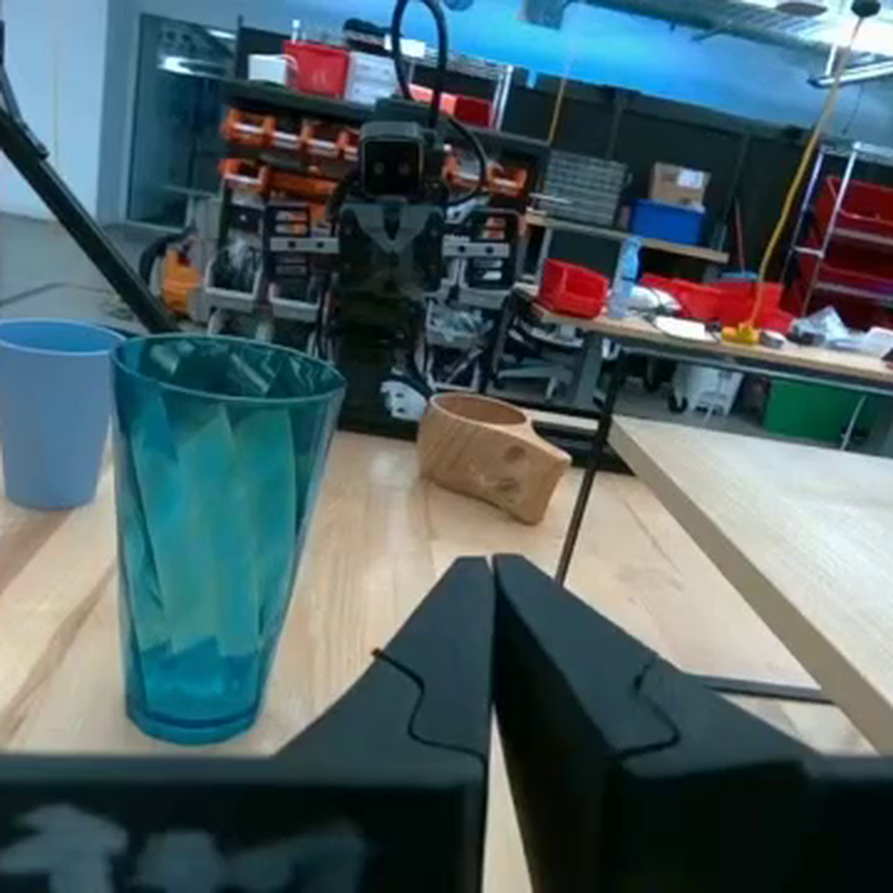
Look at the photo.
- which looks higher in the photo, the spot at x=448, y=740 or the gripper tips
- the gripper tips
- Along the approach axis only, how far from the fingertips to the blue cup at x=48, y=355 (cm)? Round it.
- around 35 centimeters
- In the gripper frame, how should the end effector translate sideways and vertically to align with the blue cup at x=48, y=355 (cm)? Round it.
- 22 centimeters to the left, then 6 centimeters down
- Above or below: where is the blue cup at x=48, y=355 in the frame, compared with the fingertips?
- above
